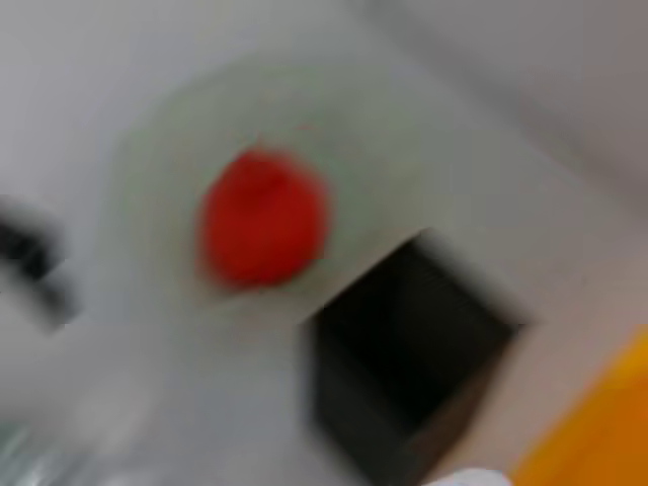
In this picture, how far from the camera is point (584, 292)?
A. 78.4 cm B. 21.0 cm C. 40.6 cm D. 10.9 cm

C. 40.6 cm

In this picture, how far from the camera is point (64, 432)?
A. 35.7 cm B. 61.1 cm C. 104.6 cm

A. 35.7 cm

In this picture, how far from the camera is point (595, 211)?
A. 64.4 cm B. 44.4 cm C. 30.6 cm D. 21.1 cm

B. 44.4 cm

In this picture, how far from the camera is point (517, 74)?
A. 12.3 cm B. 24.8 cm C. 50.1 cm D. 6.1 cm

C. 50.1 cm

In this picture, how far from the camera is point (596, 18)?
A. 189.0 cm B. 88.9 cm C. 41.8 cm

C. 41.8 cm

In this picture, how far from the camera is point (448, 85)?
A. 36.2 cm B. 52.0 cm

B. 52.0 cm

Report the depth value at point (316, 276).
A. 73.4 cm B. 41.6 cm C. 23.6 cm

B. 41.6 cm

Distance between point (448, 85) and point (316, 276) please
A. 91.6 cm B. 35.1 cm C. 56.7 cm D. 21.7 cm

D. 21.7 cm

